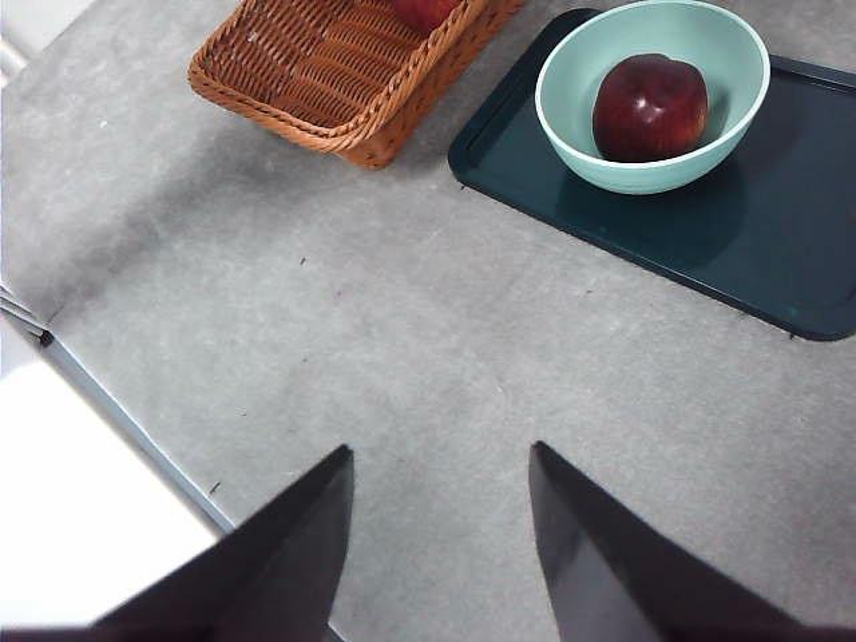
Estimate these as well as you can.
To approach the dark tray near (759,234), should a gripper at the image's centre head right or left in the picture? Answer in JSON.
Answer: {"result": "right"}
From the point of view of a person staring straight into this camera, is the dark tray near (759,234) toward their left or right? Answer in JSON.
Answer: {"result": "left"}
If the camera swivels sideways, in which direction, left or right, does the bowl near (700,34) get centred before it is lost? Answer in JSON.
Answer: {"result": "right"}
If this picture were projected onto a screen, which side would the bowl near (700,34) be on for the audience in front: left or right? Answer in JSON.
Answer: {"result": "right"}
